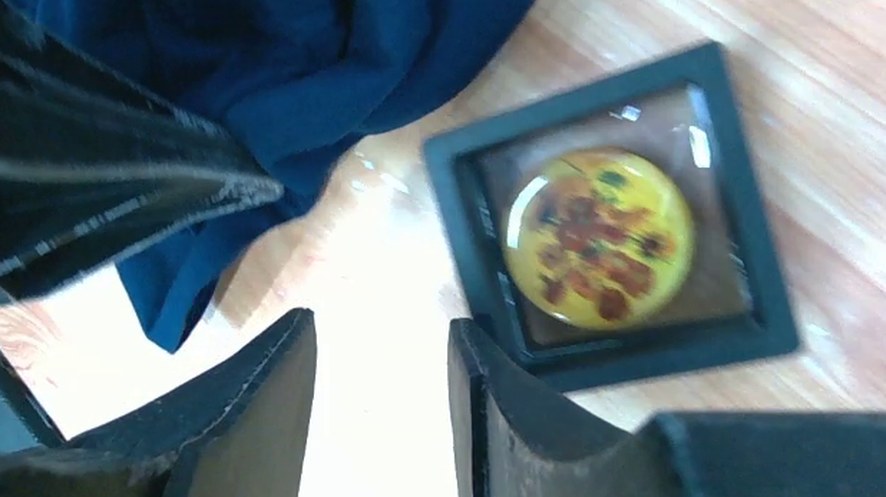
is the black square box thinner than 4cm across
Return a boolean.
=> false
What's the distance between the black square box seen at (653, 118) and the garment seen at (306, 20) in centimeters? Digits only.
=> 9.0
